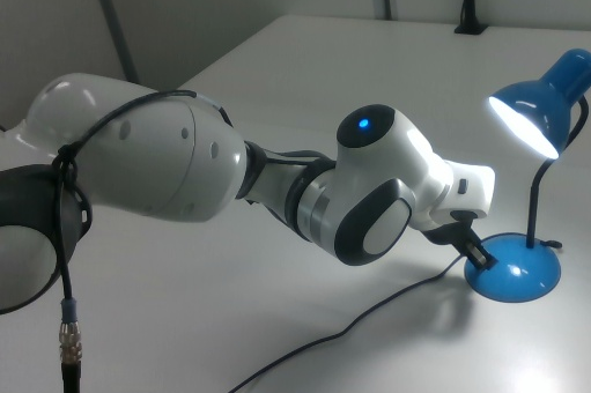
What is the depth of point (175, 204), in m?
0.60
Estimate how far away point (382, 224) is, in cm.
77.1
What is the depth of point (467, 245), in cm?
92.5
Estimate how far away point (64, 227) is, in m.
0.51
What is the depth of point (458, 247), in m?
0.95
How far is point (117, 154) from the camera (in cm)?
55.3
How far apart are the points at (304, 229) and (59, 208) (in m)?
0.34
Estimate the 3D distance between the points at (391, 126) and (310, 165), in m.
0.13
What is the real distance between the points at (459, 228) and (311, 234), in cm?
20.5
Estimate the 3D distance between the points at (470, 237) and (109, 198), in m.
0.49
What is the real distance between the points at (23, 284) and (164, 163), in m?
0.14
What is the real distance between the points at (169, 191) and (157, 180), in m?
0.02
